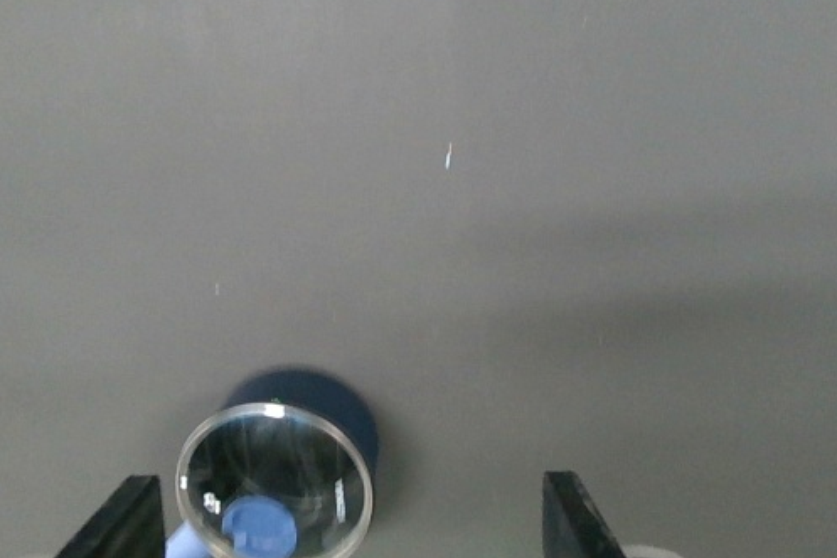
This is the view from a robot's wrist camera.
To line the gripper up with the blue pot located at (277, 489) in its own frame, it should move 3.6 in to the left and 6.2 in down.
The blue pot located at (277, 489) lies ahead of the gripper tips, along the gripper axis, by 14.6 in.
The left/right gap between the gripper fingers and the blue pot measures 3.6 in to the left.
